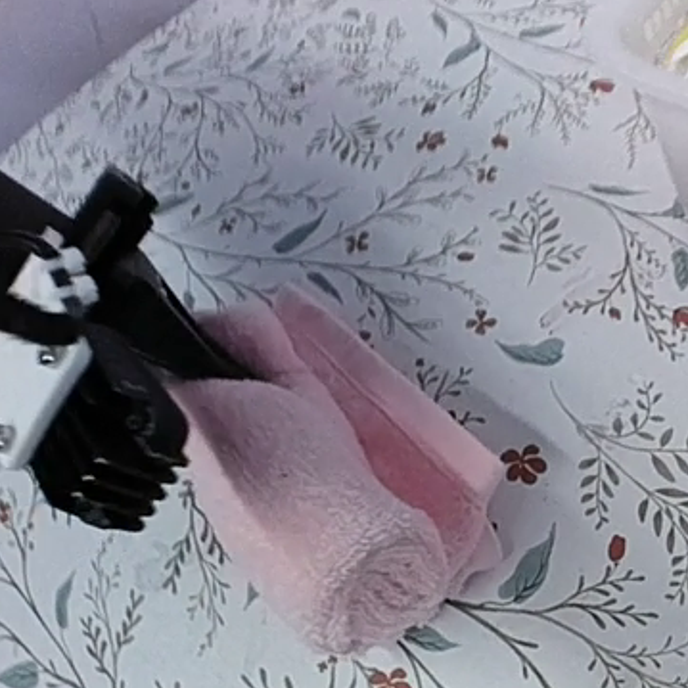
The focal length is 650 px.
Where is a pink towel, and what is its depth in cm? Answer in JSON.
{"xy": [342, 487], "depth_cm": 18.0}
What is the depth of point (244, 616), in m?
0.250
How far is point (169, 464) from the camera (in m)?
0.144
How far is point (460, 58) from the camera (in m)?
0.368
